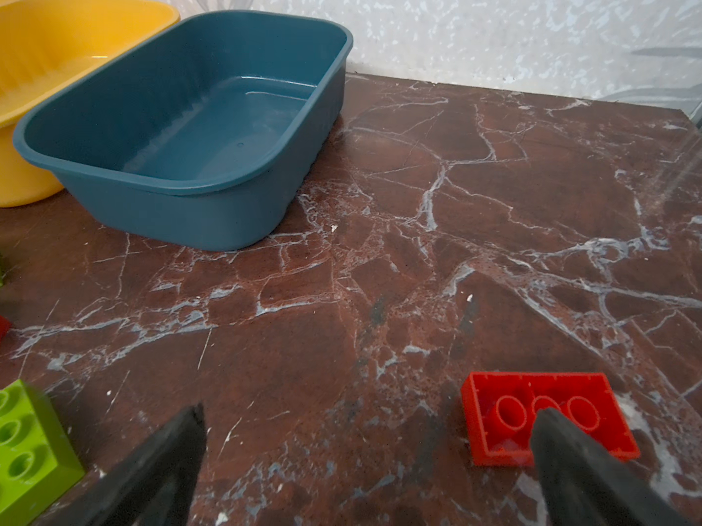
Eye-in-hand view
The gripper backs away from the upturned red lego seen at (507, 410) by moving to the left.
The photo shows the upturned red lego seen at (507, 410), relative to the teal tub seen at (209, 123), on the right.
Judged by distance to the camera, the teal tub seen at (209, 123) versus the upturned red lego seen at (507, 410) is farther.
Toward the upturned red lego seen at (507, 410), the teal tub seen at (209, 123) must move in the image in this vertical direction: down.
